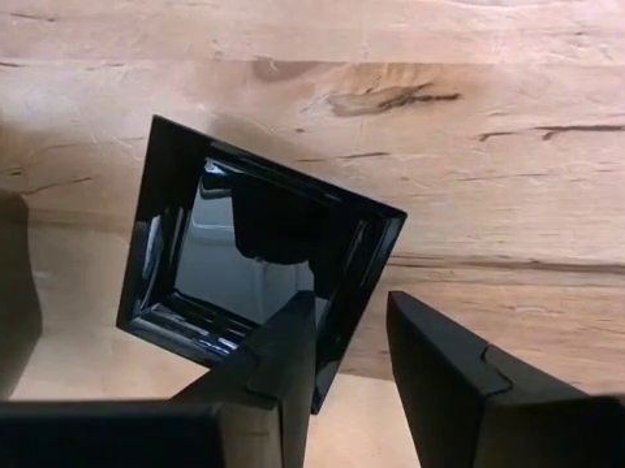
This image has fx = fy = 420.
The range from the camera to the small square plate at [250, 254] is 11 centimeters.
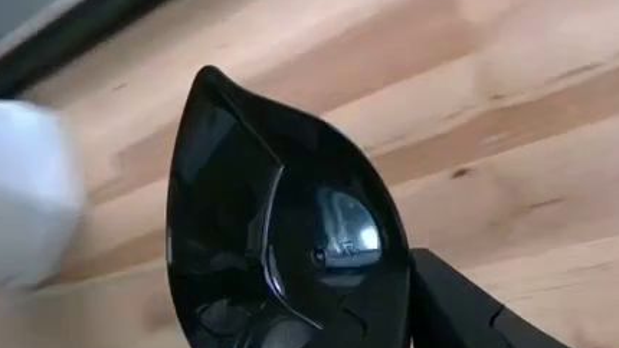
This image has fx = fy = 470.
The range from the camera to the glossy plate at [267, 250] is 13 centimeters.
